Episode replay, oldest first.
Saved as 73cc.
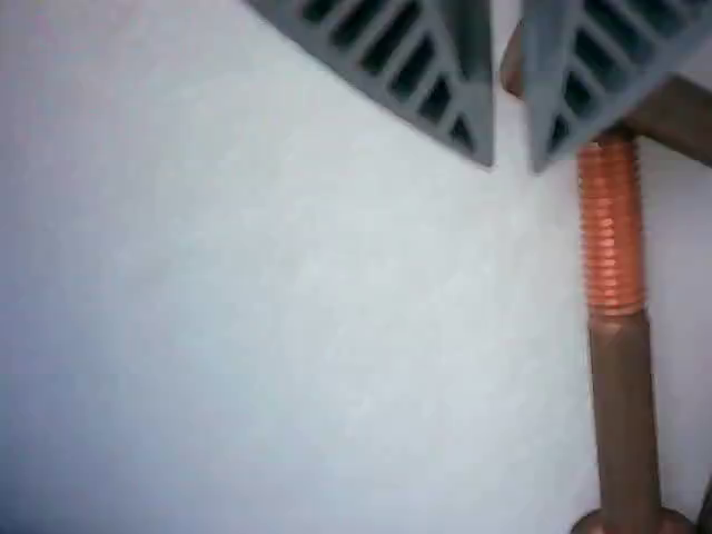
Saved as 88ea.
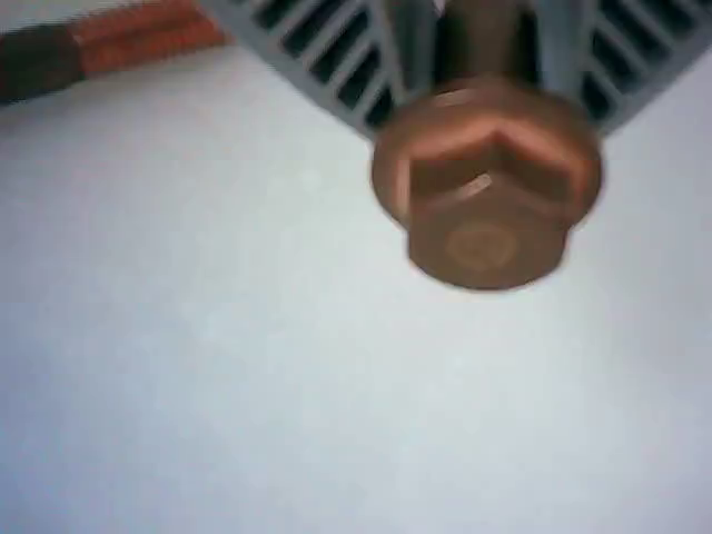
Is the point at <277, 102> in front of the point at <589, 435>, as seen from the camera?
yep

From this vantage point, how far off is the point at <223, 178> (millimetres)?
181

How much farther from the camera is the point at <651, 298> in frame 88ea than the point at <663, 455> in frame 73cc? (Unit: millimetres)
26

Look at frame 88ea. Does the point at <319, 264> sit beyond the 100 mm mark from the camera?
yep

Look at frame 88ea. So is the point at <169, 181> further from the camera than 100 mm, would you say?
yep

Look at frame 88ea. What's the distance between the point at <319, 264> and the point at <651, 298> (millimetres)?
120

